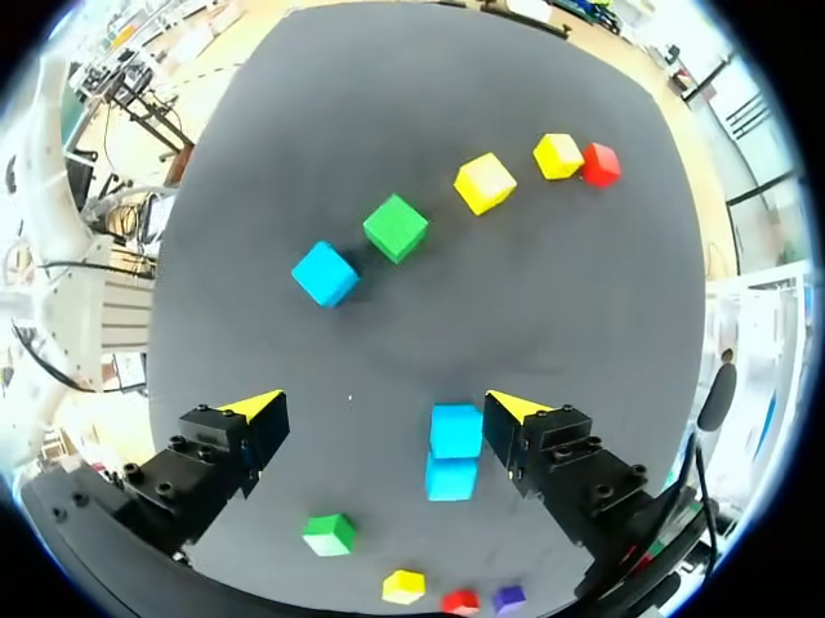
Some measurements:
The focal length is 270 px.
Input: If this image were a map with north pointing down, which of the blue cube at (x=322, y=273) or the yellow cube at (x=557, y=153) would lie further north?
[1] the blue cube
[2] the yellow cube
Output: [1] the blue cube
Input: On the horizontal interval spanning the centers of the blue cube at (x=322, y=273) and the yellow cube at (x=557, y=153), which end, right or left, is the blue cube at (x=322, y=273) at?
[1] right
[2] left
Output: [2] left
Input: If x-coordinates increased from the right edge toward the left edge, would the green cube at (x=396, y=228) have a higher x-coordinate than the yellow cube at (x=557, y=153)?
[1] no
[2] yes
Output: [2] yes
